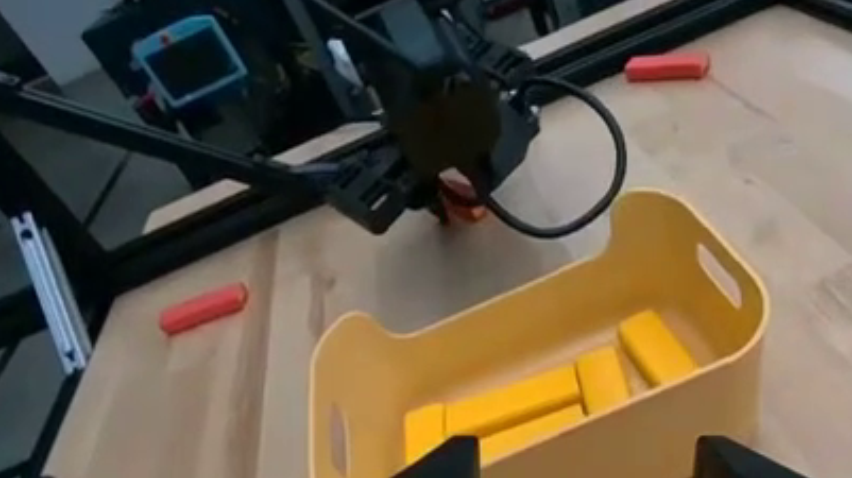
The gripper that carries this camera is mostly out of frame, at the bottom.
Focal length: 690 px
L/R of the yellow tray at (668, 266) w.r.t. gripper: Right
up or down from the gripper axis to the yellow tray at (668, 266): Down
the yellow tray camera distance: 36 cm
